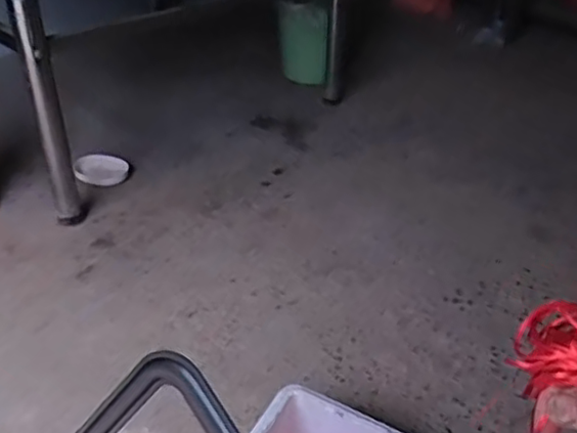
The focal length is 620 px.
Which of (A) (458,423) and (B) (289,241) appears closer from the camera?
(A) (458,423)

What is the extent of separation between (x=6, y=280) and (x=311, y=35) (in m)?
1.144

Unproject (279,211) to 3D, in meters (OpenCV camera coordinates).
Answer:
(-0.014, -0.013, 1.471)

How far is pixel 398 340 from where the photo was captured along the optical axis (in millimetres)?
1134

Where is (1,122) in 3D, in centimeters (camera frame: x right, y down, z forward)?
(-64.6, -22.1, 156.4)

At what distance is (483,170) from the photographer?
157.7cm

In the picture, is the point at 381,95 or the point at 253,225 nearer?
the point at 253,225

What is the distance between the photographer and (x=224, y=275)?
4.250ft

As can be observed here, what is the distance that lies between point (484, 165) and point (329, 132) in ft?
1.519

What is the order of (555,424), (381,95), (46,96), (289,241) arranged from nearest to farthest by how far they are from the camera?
(555,424) < (46,96) < (289,241) < (381,95)

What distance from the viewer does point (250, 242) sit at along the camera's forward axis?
55.31 inches

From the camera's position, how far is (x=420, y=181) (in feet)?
5.089

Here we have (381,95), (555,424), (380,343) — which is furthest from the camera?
(381,95)

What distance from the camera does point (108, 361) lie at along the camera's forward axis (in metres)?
1.095

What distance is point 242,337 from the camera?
1150mm

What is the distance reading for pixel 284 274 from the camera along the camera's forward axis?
1.269m

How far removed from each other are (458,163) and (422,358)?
26.17 inches

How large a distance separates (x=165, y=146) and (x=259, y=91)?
397 millimetres

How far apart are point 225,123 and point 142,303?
2.386 ft

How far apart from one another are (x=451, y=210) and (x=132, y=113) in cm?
98.7

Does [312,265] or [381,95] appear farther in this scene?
[381,95]

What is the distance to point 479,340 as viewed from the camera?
112.6 centimetres

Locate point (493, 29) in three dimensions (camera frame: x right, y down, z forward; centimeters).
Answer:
(81.5, -74.7, 234.1)
